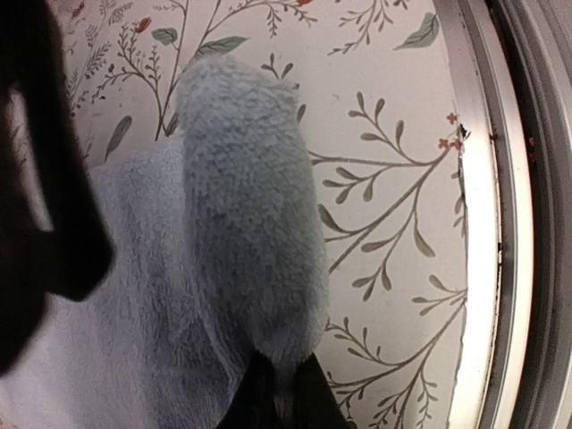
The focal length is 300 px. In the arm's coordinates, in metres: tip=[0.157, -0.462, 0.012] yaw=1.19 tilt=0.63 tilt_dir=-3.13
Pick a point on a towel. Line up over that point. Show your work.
Towel: pixel (217, 281)
Where the gripper would land: (284, 364)
Error right in the picture ≈ -0.018 m
Error up in the picture ≈ 0.029 m
Picture right, in the arm's axes = (cos(yaw), sin(yaw)) = (cos(1.19), sin(1.19)) = (0.372, 0.928)
Picture up, in the arm's axes = (-sin(yaw), cos(yaw)) = (-0.928, 0.372)
Move = error right × picture right + error up × picture up = -0.018 × (0.372, 0.928) + 0.029 × (-0.928, 0.372) = (-0.034, -0.006) m
Goal = tip + move = (0.157, -0.462) + (-0.034, -0.006) = (0.123, -0.468) m
Distance to move = √((-0.034)² + (-0.006)²) = 0.035 m
Already lined up (within 0.02 m)? 0.035 ≥ 0.02, so no
